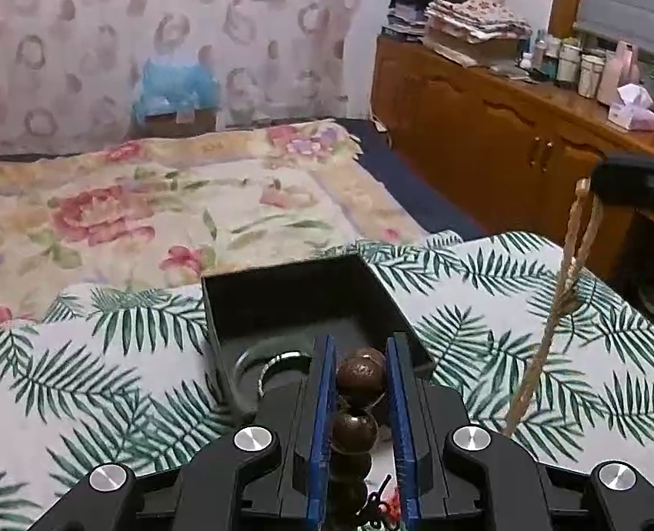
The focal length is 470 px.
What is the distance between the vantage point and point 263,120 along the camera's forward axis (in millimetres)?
2137

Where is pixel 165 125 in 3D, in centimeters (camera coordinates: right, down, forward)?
(-66.2, -55.3, 177.7)

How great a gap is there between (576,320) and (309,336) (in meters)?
0.26

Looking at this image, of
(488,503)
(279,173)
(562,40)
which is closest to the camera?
(488,503)

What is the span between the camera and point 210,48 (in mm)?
1884

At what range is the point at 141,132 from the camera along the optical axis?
5.926 feet

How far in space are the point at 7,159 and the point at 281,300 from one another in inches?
50.32

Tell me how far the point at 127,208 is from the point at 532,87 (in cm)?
137.3

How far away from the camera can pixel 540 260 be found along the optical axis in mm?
493

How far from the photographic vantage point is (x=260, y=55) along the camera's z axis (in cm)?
197.2

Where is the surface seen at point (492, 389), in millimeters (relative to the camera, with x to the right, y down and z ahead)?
(127, 99, 344)

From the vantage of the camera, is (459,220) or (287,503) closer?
(287,503)

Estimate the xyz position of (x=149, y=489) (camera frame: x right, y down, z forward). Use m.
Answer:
(-0.032, 0.040, 0.073)

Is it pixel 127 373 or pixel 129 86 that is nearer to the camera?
pixel 127 373

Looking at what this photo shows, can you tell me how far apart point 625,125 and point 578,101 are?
0.29 meters

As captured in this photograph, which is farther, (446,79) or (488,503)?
(446,79)

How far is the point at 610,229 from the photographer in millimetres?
1225

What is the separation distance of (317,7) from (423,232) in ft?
4.62

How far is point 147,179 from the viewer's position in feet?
3.91

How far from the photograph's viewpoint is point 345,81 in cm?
221.8

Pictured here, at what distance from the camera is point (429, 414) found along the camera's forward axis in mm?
90

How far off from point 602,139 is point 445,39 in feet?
2.77

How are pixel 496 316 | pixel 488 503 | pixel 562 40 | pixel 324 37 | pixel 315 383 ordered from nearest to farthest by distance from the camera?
pixel 488 503
pixel 315 383
pixel 496 316
pixel 562 40
pixel 324 37
